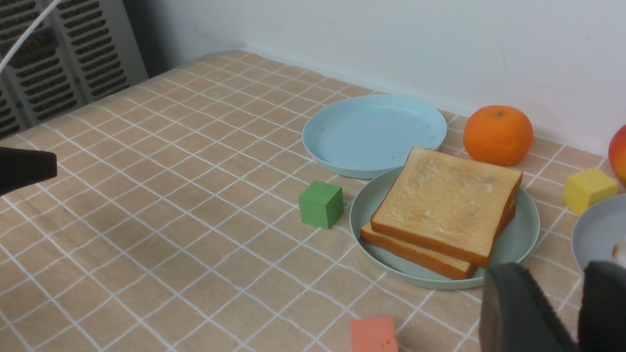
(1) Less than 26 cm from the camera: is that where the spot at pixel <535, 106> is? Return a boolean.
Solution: false
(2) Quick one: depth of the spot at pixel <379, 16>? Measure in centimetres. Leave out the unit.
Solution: 74.7
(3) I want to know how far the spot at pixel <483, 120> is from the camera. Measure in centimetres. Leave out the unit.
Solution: 59.4
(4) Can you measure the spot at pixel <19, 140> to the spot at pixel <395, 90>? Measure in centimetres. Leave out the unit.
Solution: 56.3
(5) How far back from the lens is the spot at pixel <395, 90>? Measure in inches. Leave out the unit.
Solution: 31.1
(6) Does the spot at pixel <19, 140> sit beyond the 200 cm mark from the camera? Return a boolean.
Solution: false
